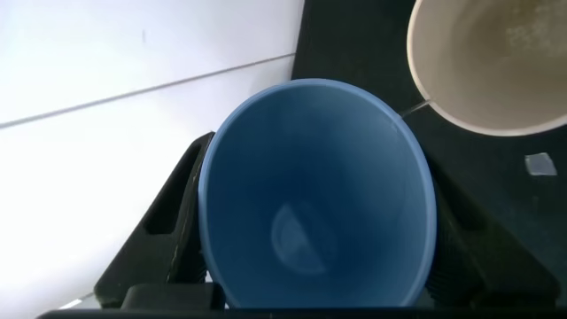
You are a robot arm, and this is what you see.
> For this image, determine the depth of the point at (128, 131).
A) 105.2 centimetres
B) 38.9 centimetres
C) 23.6 centimetres
D) 63.9 centimetres
B)
> For this image, determine the depth of the point at (27, 229).
A) 18.4 centimetres
B) 40.9 centimetres
C) 12.3 centimetres
D) 27.4 centimetres
B)
> For this image, determine the depth of the point at (119, 221).
A) 202.7 centimetres
B) 48.7 centimetres
C) 99.4 centimetres
D) 413.4 centimetres
B)
> For this image, determine the depth of the point at (306, 46).
A) 54.4 centimetres
B) 35.6 centimetres
B)
> For this image, determine the depth of the point at (539, 93).
A) 21.7 centimetres
B) 14.6 centimetres
B)
